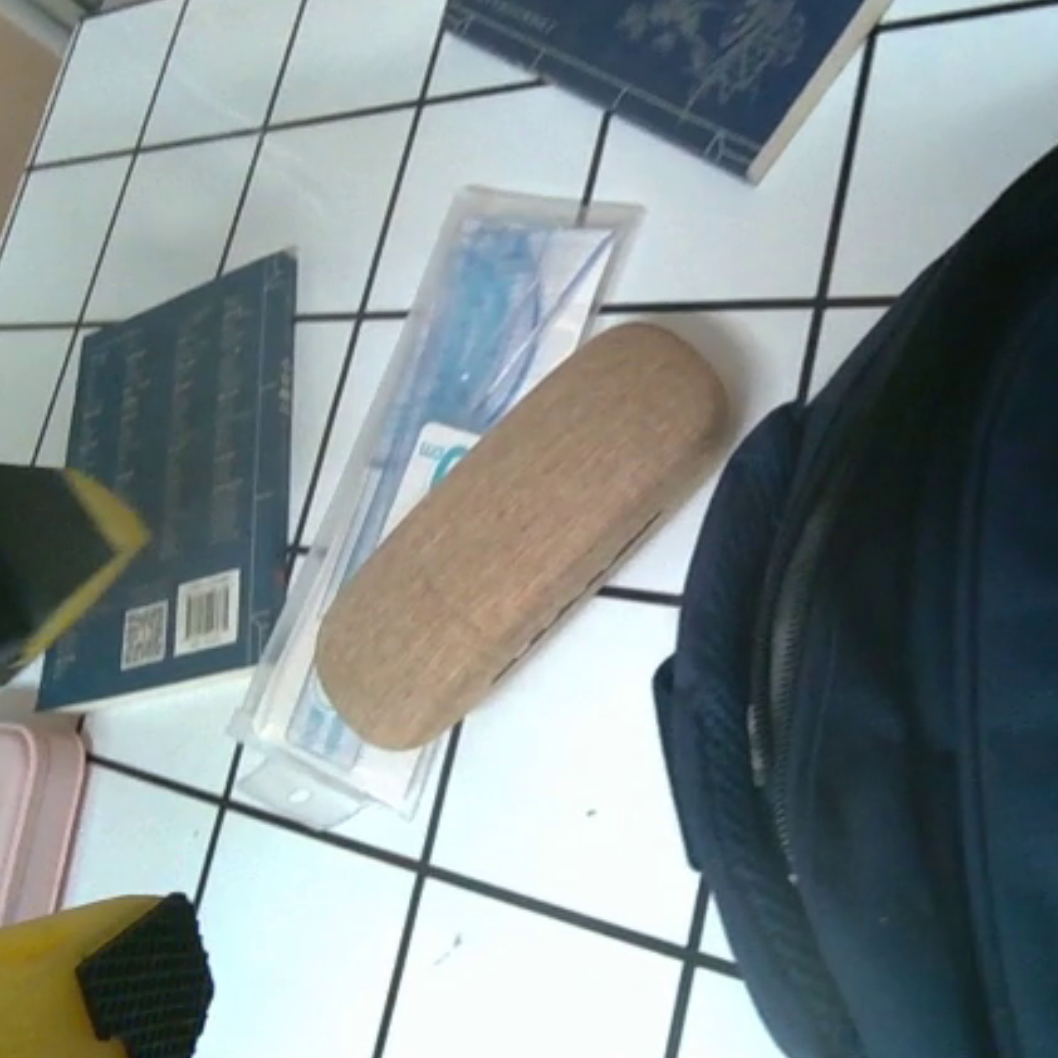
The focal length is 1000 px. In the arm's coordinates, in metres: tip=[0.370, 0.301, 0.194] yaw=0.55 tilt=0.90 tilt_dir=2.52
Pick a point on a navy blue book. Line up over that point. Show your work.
Navy blue book: pixel (717, 54)
Going straight down, the gripper lands at: (947, 933)
Offset right in the image: about -0.055 m
Offset up in the image: about 0.288 m
Image right, in the arm's axes = (cos(yaw), sin(yaw)) = (cos(0.55), sin(0.55)) = (0.853, 0.523)
Image up, in the arm's axes = (-sin(yaw), cos(yaw)) = (-0.523, 0.853)
Move = offset right * image right + offset up * image up = -0.055 * (0.853, 0.523) + 0.288 * (-0.523, 0.853) = (-0.198, 0.217) m
Target = tip + move = (0.370, 0.301) + (-0.198, 0.217) = (0.172, 0.518) m
Distance to move = sqrt((-0.198)^2 + 0.217^2) = 0.294 m
Lined up to begin with (within 0.02 m)? 0.294 >= 0.02, so no
